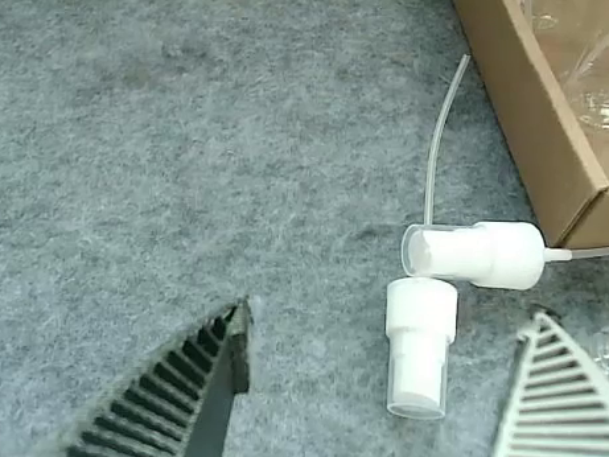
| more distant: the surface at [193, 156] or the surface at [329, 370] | The surface at [193, 156] |
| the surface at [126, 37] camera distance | 278 mm |
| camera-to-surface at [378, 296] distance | 213 mm |
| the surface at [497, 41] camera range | 237 mm |
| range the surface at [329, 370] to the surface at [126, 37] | 184 mm |
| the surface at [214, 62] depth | 269 mm |
